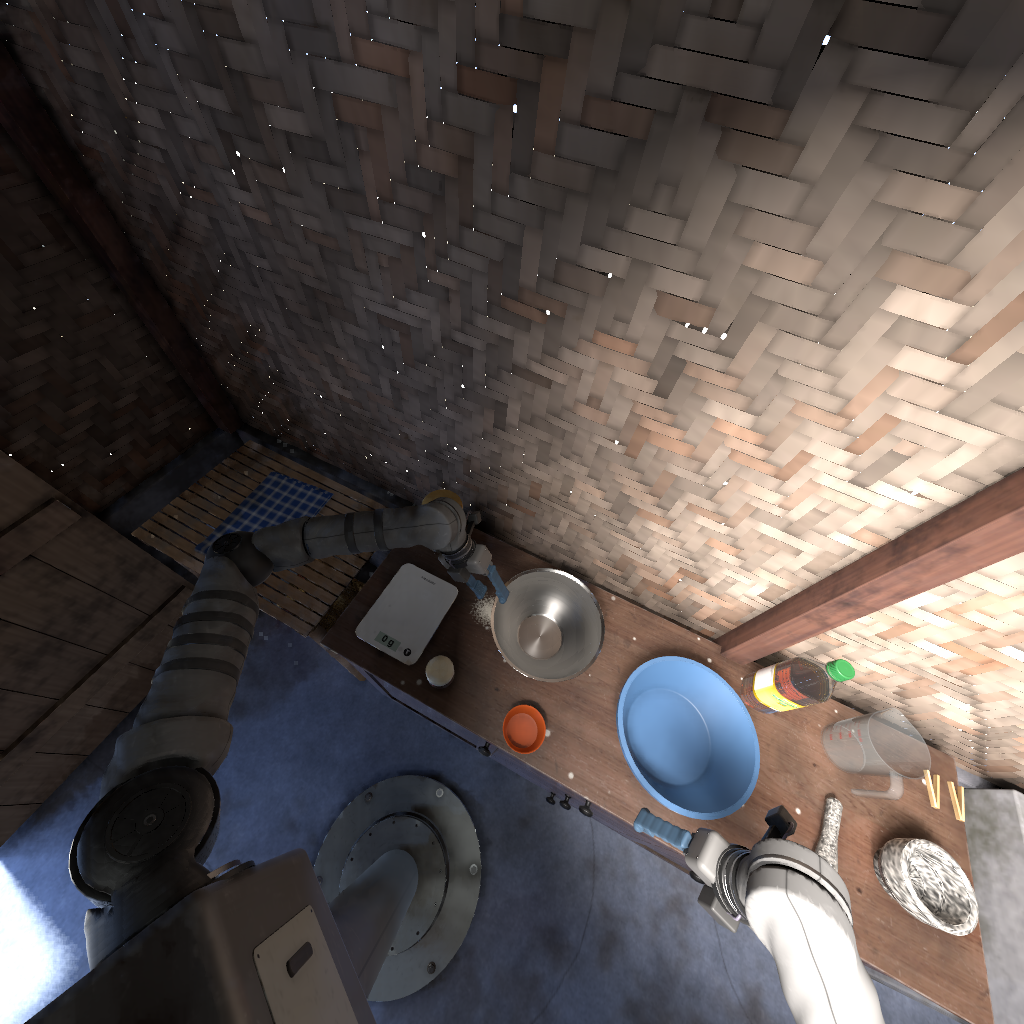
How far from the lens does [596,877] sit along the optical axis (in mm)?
1355

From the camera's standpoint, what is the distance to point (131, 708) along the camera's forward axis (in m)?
1.475

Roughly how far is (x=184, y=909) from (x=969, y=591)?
1087 mm

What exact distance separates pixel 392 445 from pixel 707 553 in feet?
2.740

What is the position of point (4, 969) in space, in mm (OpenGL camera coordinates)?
(-1448, -1306, -1127)

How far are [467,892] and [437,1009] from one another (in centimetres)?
27.2

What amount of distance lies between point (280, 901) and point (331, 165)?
0.959 m

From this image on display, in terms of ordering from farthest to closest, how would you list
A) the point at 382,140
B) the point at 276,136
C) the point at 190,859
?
the point at 276,136 > the point at 382,140 > the point at 190,859

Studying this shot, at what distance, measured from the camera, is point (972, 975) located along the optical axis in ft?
2.368

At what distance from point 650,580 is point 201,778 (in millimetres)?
918

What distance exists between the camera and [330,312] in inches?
32.43

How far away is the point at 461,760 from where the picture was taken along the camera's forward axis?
1.507 m

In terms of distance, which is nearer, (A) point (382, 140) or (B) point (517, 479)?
(A) point (382, 140)

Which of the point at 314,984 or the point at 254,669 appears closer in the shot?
the point at 314,984

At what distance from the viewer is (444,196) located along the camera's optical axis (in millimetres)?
553

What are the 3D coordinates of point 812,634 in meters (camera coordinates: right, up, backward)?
(0.602, -0.246, -0.792)

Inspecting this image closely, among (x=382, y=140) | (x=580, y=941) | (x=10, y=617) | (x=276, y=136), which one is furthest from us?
(x=580, y=941)

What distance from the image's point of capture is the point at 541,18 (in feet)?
1.279

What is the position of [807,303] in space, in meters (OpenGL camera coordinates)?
(0.345, 0.243, -0.461)

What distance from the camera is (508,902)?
4.266 ft

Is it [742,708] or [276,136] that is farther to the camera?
[742,708]

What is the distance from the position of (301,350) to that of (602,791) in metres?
1.210

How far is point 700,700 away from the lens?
918mm
